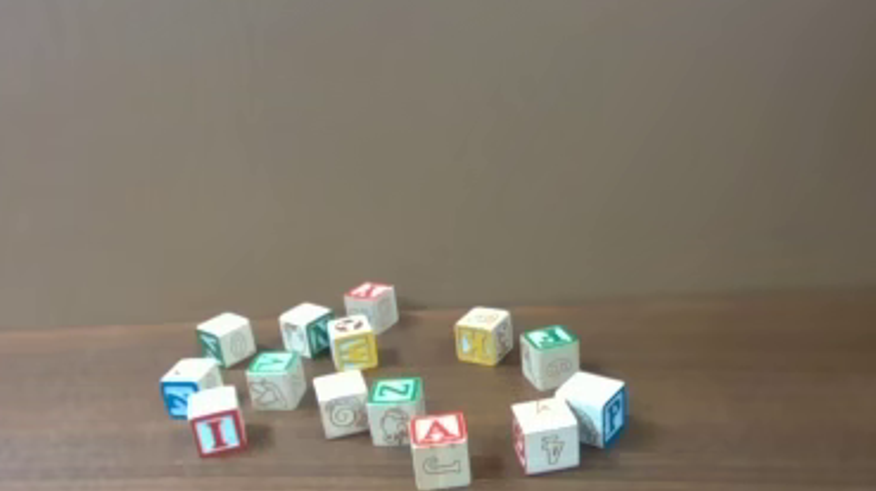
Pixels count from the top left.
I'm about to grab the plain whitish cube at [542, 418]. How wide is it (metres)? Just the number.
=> 0.034
